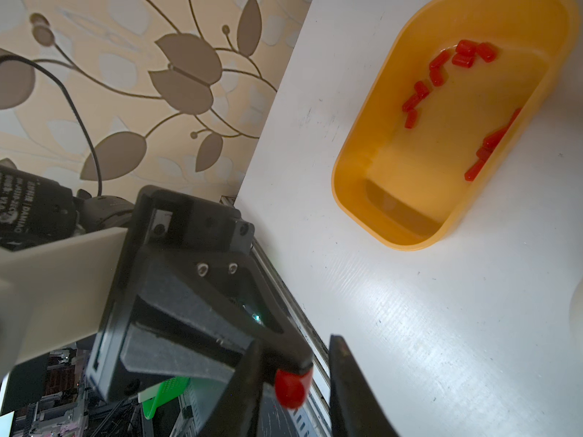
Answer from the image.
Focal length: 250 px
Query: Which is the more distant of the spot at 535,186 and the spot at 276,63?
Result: The spot at 276,63.
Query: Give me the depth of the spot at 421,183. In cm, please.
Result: About 31.0 centimetres.
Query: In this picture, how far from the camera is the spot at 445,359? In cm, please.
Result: About 27.4 centimetres.
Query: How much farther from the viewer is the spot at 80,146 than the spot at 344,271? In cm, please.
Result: About 11.9 centimetres.
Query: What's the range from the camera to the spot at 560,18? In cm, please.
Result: About 19.5 centimetres.
